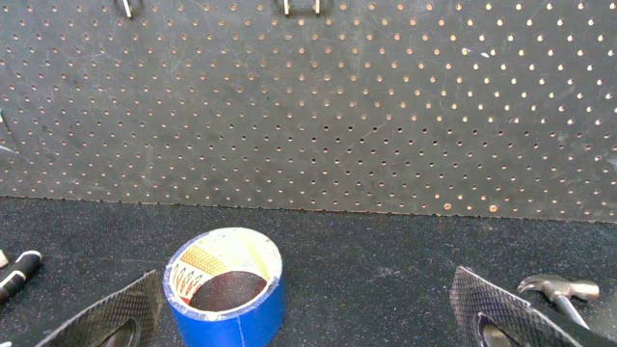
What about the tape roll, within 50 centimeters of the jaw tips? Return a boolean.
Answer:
True
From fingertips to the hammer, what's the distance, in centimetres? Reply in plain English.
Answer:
27.5 centimeters from the fingertips.
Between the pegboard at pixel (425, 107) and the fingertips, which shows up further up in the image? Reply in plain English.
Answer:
In the image, the pegboard at pixel (425, 107) appears further up.
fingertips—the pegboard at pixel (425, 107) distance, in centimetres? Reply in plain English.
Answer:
I estimate 26.2 centimeters.
